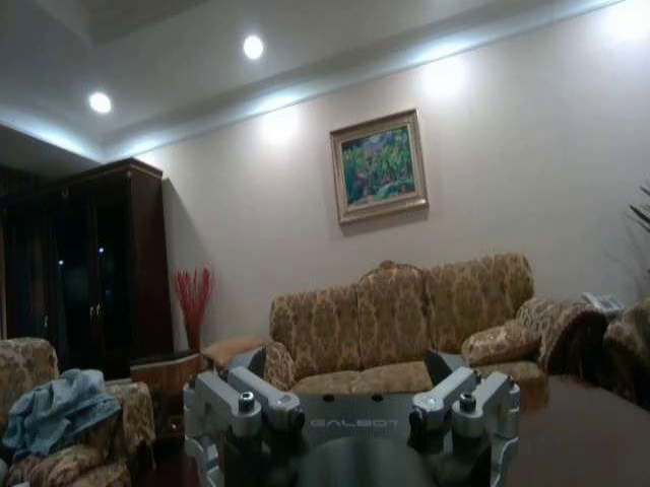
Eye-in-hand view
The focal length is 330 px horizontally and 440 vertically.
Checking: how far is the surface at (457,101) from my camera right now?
2.89 metres
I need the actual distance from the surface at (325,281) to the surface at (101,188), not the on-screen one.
2.22 metres
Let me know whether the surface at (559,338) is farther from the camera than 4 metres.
no
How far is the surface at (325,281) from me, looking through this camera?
3.03 metres
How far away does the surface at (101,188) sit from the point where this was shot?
3.09 metres
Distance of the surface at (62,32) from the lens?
2.31 metres
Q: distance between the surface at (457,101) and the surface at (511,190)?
0.73 metres
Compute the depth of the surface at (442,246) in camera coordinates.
2.85 metres
